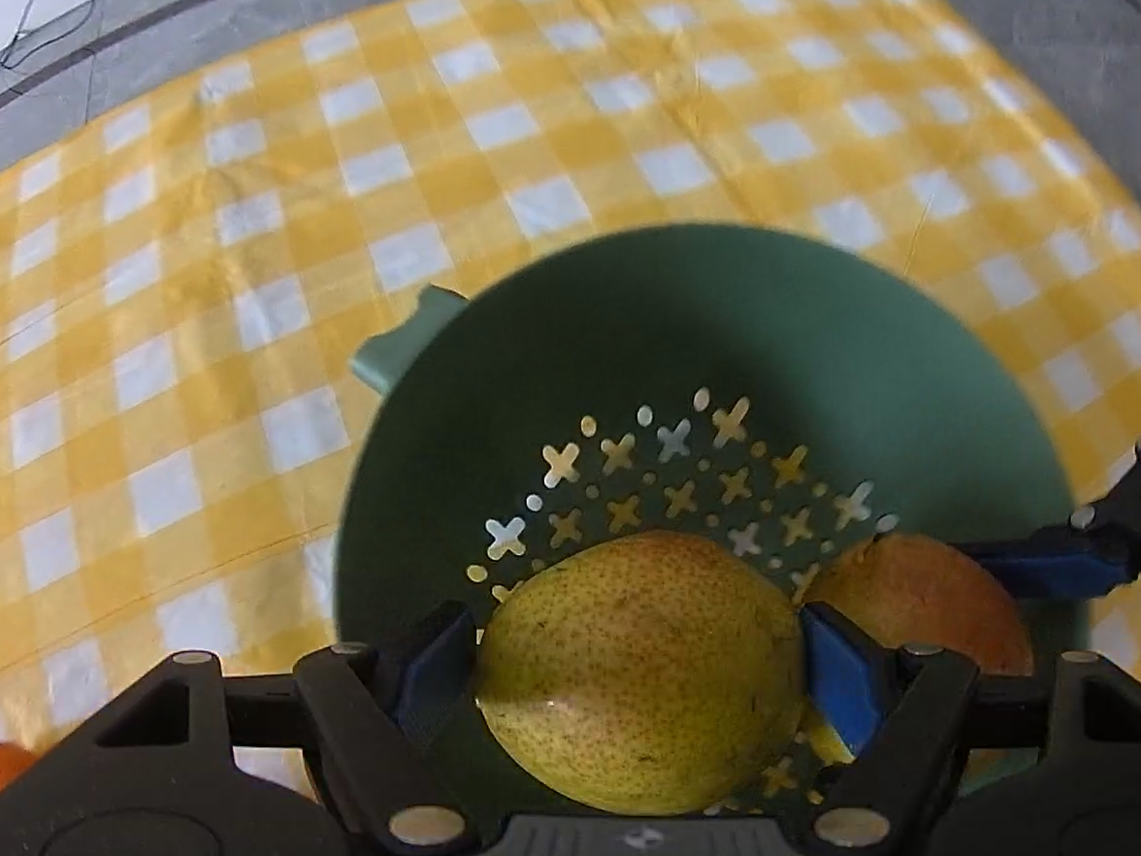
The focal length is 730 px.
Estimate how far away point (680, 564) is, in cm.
13.7
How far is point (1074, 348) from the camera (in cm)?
30.5
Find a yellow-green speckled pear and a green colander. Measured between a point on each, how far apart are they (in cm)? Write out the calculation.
Yellow-green speckled pear: at (640, 677), depth ≈ 12.3 cm
Green colander: at (760, 393), depth ≈ 25.3 cm
Gap in the image plane ≈ 7.2 cm
Depth gap = 25.3 - 12.3 = 13.0 cm
Total distance = √(gap in the image plane² + depth gap²) = √(7.2² + 13.0²) = 14.9 cm
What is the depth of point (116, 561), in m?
0.220
